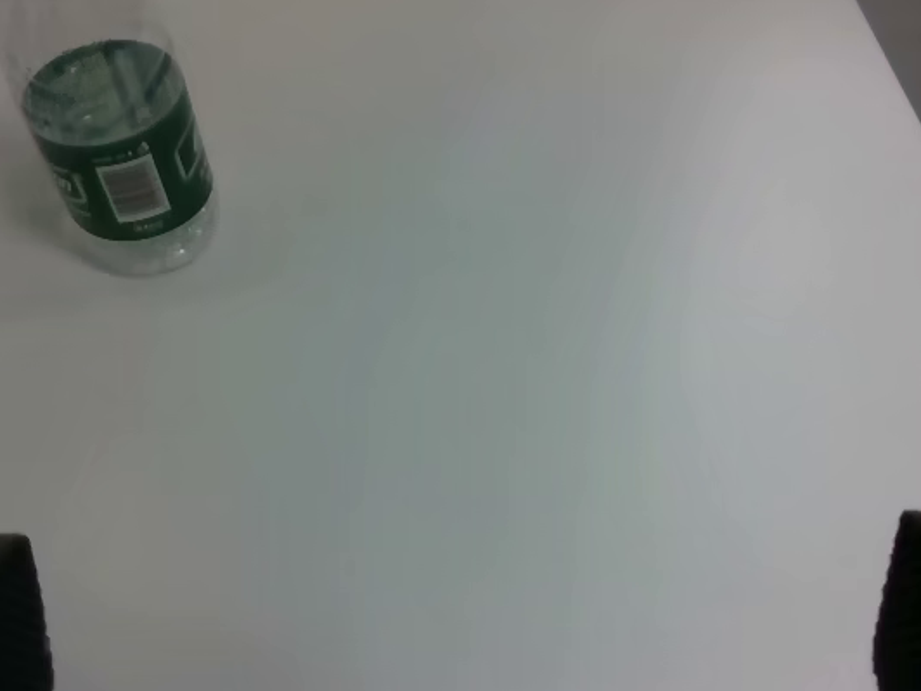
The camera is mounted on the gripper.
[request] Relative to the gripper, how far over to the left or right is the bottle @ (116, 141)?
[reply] It's 11.8 centimeters to the left.
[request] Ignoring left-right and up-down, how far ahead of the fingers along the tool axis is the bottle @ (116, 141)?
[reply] Still 27.9 centimeters.
